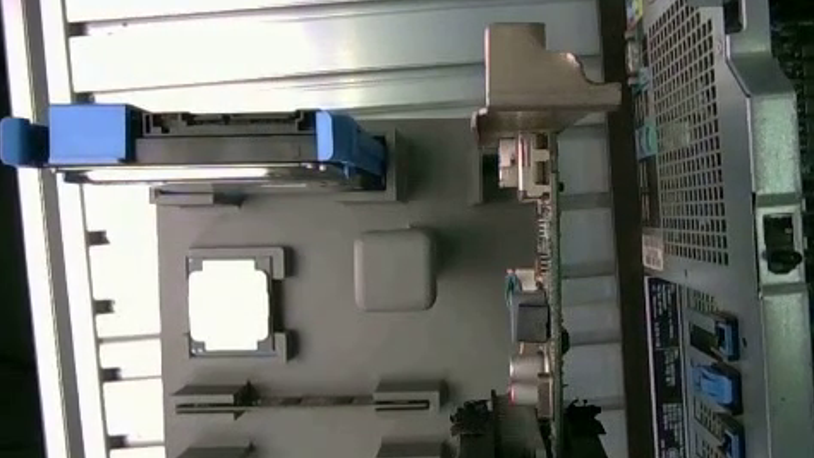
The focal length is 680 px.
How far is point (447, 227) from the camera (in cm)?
38.4
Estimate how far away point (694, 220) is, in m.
0.283
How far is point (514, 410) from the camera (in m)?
0.148
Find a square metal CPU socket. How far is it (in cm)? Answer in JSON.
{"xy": [229, 280], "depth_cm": 36.6}
